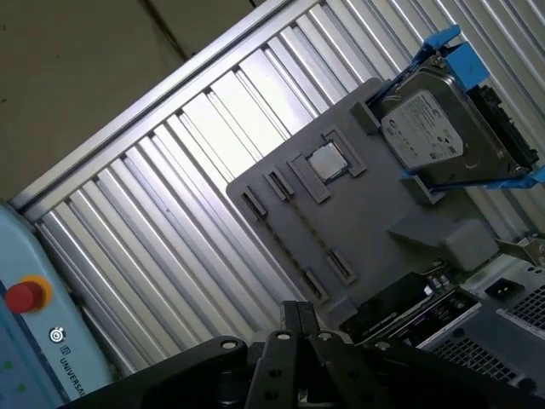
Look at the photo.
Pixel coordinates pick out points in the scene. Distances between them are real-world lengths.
Operator: What's the spatial distance between the point at (314, 250) and the point at (61, 265)?
Robot: 284 mm
Operator: The point at (440, 244) is less than 150 mm from camera, true? Return a boolean.
Robot: false
Operator: What's the z-distance of the point at (423, 154) from the camera?
Robot: 307 mm
Operator: What distance separates the point at (61, 265) from the camera?
Robot: 375 mm
Operator: More than 200 mm between the camera and the point at (314, 250)? Return a boolean.
Robot: true
Operator: In terms of distance to the camera, which is greater: the point at (471, 363) or the point at (363, 181)?
Robot: the point at (363, 181)
